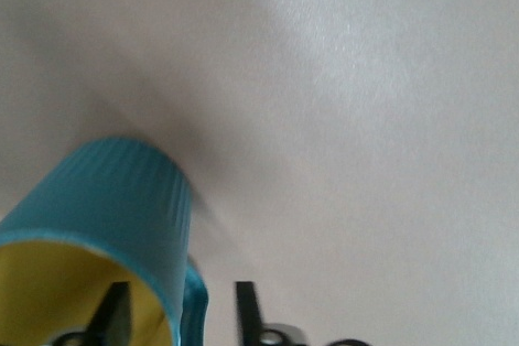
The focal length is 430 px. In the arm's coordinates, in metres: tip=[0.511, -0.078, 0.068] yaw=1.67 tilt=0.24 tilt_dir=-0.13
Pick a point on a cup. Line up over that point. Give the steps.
Cup: pixel (105, 219)
Going straight down, the gripper lands at: (181, 304)
Offset right in the picture: about -0.022 m
Offset up in the picture: about 0.045 m
Picture right, in the arm's axes = (cos(yaw), sin(yaw)) = (cos(1.67), sin(1.67)) = (-0.099, 0.995)
Picture up, in the arm's axes = (-sin(yaw), cos(yaw)) = (-0.995, -0.099)
Move = offset right * picture right + offset up * picture up = -0.022 * (-0.099, 0.995) + 0.045 * (-0.995, -0.099) = (-0.043, -0.026) m
Target = tip + move = (0.511, -0.078) + (-0.043, -0.026) = (0.468, -0.104) m
Distance to move = sqrt((-0.043)^2 + (-0.026)^2) = 0.050 m
Lined up to begin with (within 0.02 m)? 0.050 >= 0.02, so no
